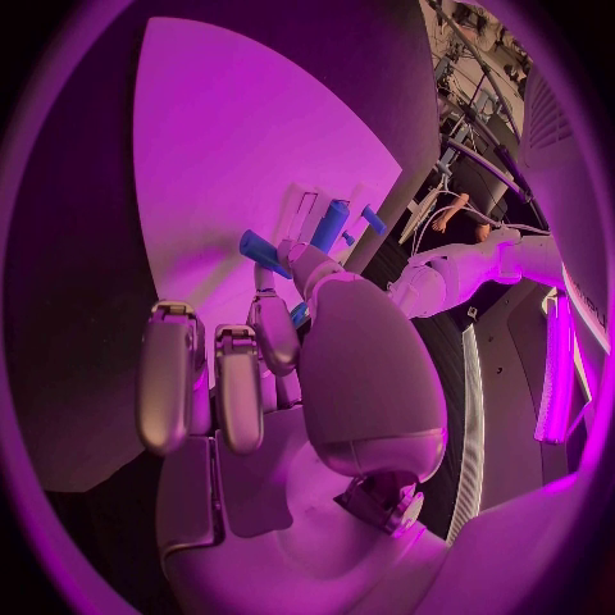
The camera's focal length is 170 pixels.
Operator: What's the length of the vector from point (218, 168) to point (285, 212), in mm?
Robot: 73mm
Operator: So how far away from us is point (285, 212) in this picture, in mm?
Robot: 144mm
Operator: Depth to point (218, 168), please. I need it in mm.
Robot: 79mm
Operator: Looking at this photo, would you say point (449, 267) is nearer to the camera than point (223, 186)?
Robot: No
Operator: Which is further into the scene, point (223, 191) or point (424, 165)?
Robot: Point (424, 165)
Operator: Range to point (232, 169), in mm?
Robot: 85mm
